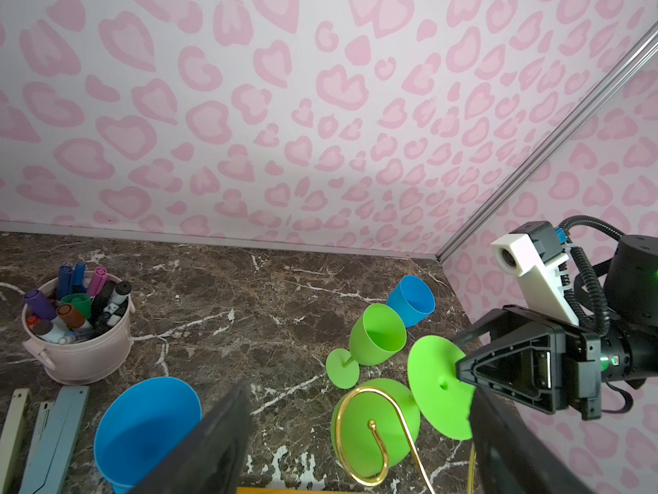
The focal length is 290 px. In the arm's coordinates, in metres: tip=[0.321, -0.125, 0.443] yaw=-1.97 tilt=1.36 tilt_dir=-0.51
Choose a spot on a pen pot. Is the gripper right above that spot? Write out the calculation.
Pen pot: at (82, 362)
Where the gripper would land: below the picture
Offset right in the picture ≈ -0.184 m
Offset up in the picture ≈ 0.127 m
Picture right, in the arm's axes = (cos(yaw), sin(yaw)) = (cos(-1.97), sin(-1.97)) = (-0.389, -0.921)
Picture up, in the arm's axes = (-sin(yaw), cos(yaw)) = (0.921, -0.389)
Move = offset right × picture right + offset up × picture up = -0.184 × (-0.389, -0.921) + 0.127 × (0.921, -0.389) = (0.189, 0.120) m
Target = tip + move = (0.321, -0.125) + (0.189, 0.120) = (0.510, -0.005) m
Length of the move = √(0.189² + 0.120²) = 0.224 m
Lined up (within 0.02 m)? 0.224 ≥ 0.02, so no
